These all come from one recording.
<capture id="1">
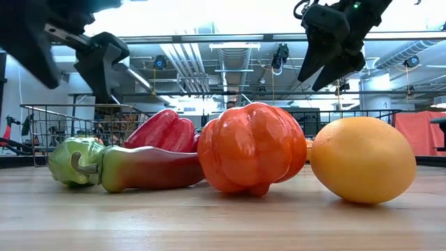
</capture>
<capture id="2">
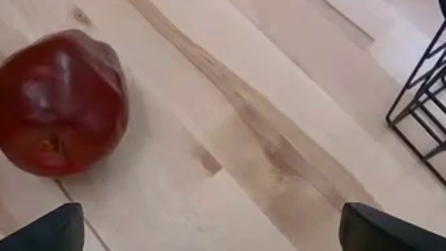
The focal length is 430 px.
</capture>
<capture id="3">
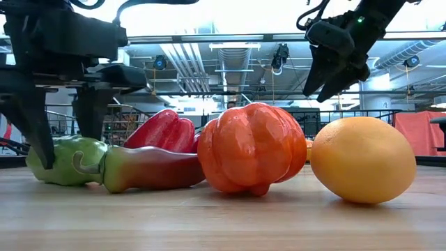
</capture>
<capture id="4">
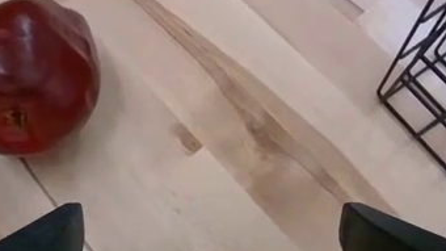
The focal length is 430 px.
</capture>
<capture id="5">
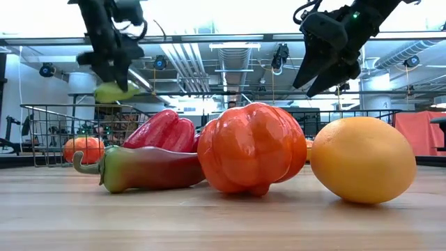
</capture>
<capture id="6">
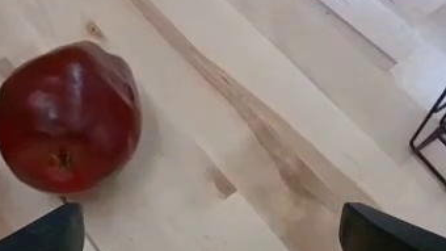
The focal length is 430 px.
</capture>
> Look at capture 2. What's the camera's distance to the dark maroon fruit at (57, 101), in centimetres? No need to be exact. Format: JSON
{"answer_cm": 20}
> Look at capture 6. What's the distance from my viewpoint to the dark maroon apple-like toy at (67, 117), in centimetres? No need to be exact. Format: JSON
{"answer_cm": 19}
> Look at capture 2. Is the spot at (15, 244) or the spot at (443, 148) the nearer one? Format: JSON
{"answer": "spot at (15, 244)"}
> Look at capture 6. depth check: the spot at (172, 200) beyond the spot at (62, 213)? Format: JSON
{"answer": true}
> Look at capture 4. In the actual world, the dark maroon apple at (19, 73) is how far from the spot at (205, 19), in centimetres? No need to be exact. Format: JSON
{"answer_cm": 14}
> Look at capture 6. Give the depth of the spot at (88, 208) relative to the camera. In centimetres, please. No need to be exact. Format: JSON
{"answer_cm": 24}
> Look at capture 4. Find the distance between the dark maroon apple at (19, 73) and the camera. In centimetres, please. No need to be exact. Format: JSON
{"answer_cm": 18}
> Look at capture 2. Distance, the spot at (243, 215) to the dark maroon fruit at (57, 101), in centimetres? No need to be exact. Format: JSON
{"answer_cm": 13}
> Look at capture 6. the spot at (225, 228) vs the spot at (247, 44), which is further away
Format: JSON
{"answer": "spot at (247, 44)"}
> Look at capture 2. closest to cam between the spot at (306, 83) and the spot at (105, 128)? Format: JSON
{"answer": "spot at (105, 128)"}
